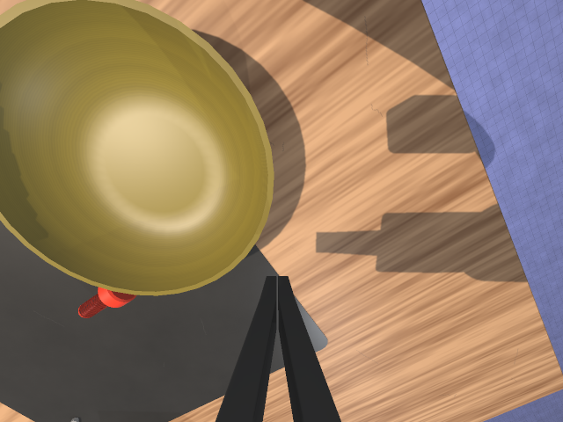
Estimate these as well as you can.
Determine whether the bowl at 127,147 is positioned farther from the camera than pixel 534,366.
No.
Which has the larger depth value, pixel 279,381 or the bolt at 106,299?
pixel 279,381
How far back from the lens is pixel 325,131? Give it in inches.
5.5
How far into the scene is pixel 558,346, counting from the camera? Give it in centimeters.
128.2
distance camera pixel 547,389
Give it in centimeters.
23.9
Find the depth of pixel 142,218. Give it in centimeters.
15.0
